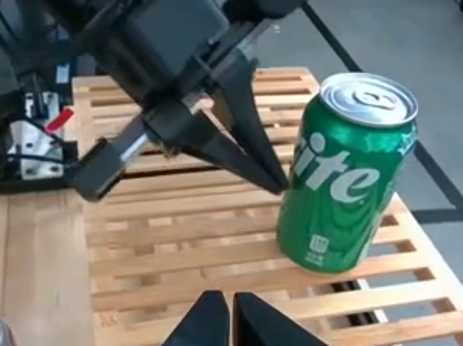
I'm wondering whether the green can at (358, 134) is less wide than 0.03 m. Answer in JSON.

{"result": false}

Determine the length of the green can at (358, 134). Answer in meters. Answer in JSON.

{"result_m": 0.127}

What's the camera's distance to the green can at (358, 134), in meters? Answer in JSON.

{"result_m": 0.268}

